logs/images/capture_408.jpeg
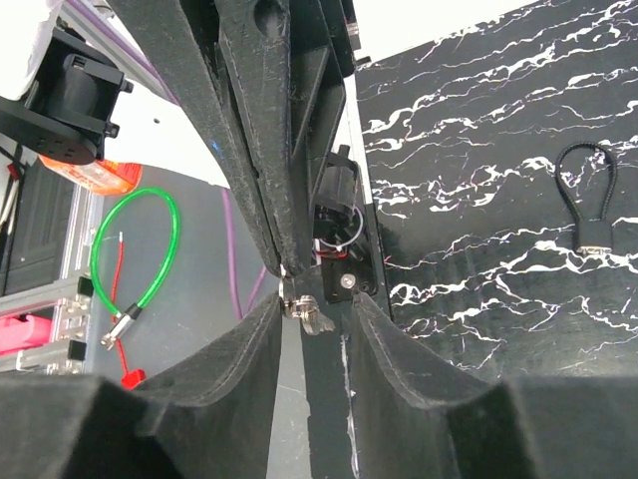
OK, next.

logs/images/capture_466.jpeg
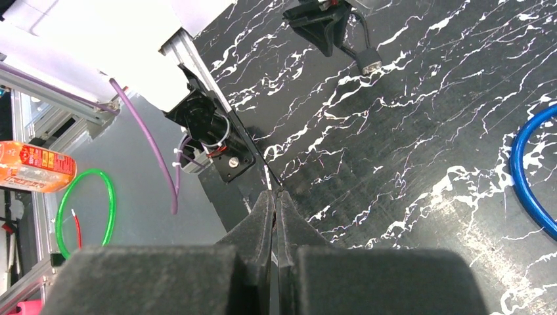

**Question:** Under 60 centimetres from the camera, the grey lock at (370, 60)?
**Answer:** yes

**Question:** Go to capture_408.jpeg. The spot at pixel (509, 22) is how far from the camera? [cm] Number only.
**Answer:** 60.7

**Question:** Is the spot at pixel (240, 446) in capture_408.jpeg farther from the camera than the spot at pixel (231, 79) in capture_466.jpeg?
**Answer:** no

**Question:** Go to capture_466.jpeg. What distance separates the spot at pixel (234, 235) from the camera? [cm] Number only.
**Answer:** 8.8

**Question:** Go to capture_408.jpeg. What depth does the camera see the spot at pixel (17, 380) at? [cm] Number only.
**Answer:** 3.4

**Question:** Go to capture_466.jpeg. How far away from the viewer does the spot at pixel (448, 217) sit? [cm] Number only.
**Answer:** 35.3

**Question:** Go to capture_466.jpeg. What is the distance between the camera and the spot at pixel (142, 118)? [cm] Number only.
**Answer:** 65.0

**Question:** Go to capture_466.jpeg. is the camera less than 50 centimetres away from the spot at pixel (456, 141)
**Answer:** yes

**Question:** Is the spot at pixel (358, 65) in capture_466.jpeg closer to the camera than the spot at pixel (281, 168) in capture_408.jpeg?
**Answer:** no

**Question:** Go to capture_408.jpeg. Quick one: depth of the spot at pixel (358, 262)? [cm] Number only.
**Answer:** 56.1

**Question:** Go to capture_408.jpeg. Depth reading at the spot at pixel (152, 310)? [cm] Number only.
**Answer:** 67.2

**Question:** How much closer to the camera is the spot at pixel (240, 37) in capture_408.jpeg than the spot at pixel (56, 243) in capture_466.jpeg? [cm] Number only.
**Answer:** 53.3

